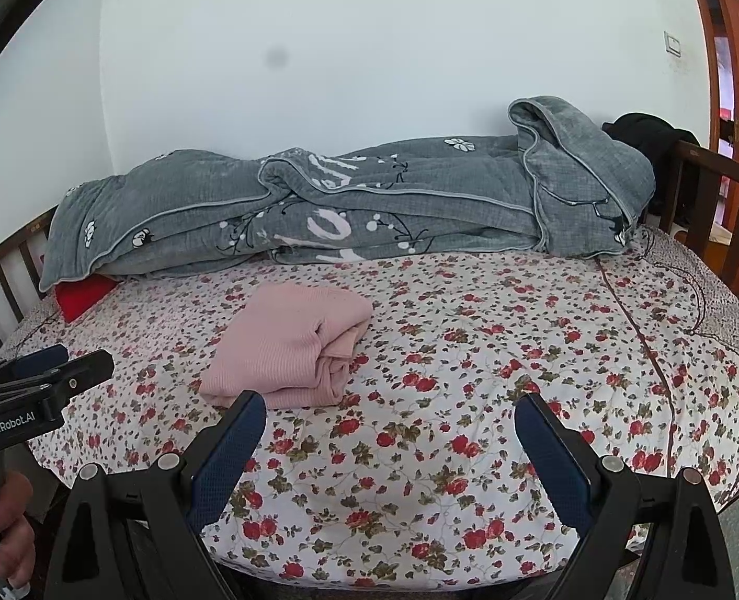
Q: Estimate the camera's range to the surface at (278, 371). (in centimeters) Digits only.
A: 34.8
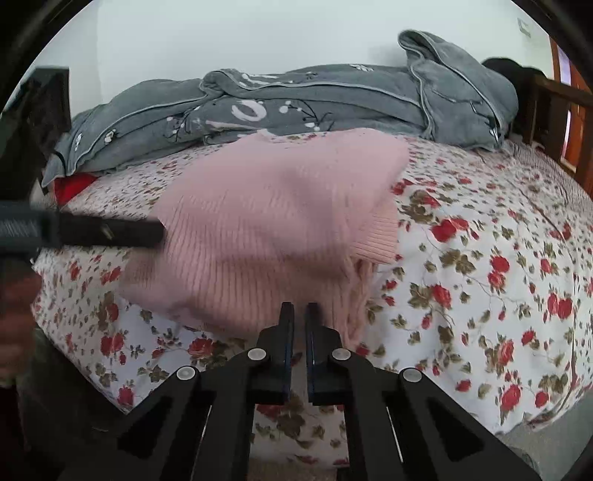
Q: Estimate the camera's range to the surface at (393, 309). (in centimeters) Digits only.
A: 13.3
